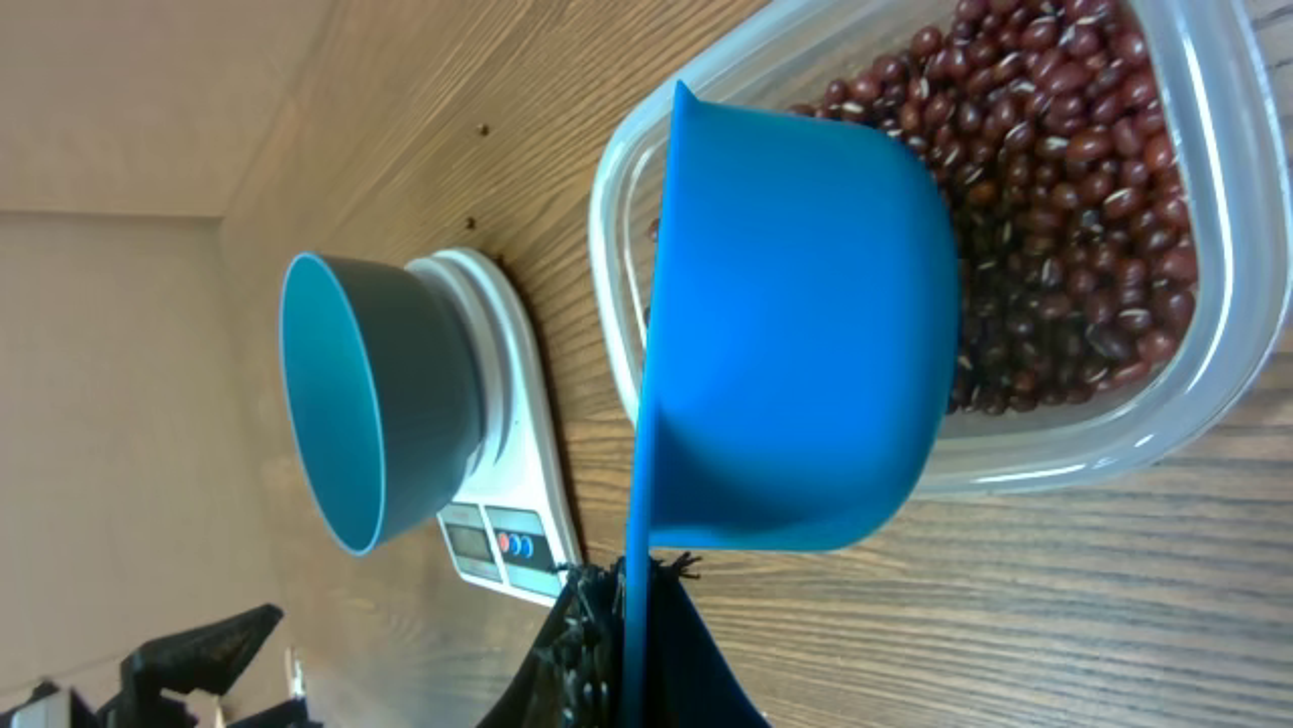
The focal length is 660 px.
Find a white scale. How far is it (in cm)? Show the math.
Pixel: (506, 518)
Edge pixels: (450, 251), (522, 598)
Size in the image = sqrt((522 - 450)**2 + (598 - 251)**2) = 354 px
Actual size ~ 21.6 cm
Depth = focal length * actual size / size in the image = 660 * 21.6 / 354 = 40.3 cm
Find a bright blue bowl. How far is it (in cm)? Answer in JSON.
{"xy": [374, 346], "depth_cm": 30.0}
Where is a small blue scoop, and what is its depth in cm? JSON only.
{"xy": [805, 302], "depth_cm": 9.8}
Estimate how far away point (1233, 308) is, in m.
0.101
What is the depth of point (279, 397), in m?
0.866
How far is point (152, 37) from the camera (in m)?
0.547
